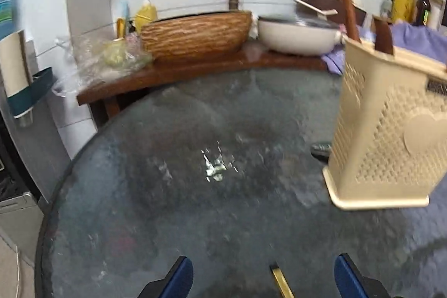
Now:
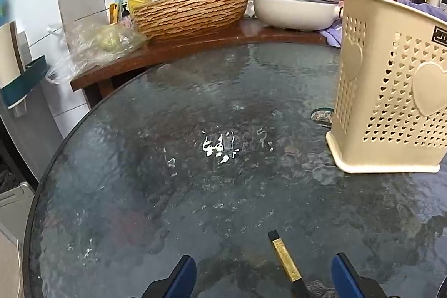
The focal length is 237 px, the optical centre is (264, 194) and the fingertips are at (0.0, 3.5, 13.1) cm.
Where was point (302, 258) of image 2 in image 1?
[298, 286]
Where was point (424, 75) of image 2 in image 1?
[415, 122]
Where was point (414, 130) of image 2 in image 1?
[405, 170]
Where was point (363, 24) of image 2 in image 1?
[361, 76]
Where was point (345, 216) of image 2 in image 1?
[338, 248]
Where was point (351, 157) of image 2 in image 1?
[346, 194]
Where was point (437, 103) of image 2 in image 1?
[427, 146]
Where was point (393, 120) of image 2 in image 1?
[385, 162]
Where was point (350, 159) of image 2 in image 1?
[344, 196]
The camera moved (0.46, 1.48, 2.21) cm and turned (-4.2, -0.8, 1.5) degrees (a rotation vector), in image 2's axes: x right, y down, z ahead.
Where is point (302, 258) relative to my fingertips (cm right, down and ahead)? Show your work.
Same point in image 1: (298, 286)
Lens distortion: small
Corrected for the turn = (298, 286) rotated by (4.2, 0.8, -1.5) degrees = (303, 266)
Disparity in y = 266 - 258 = 8 px, too small to triangulate
Estimated depth ≈ 16.3 cm
Right of the camera ≈ 2.6 cm
Down from the camera ≈ 4.6 cm
From the fingertips = (right, down, depth) - fingertips = (2.6, 4.6, 16.3) - (0.0, 3.5, 13.1) = (2.6, 1.1, 3.2) cm
Between the fingers? no
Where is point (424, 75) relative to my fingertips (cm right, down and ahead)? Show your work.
Same point in image 1: (415, 122)
Lens distortion: too large to triangulate
Estimated depth ≈ 12.9 cm
Right of the camera ≈ 11.8 cm
Down from the camera ≈ -8.8 cm
From the fingertips = (right, down, depth) - fingertips = (11.8, -8.8, 12.9) - (0.0, 3.5, 13.1) = (11.8, -12.3, -0.2) cm
Between the fingers? no
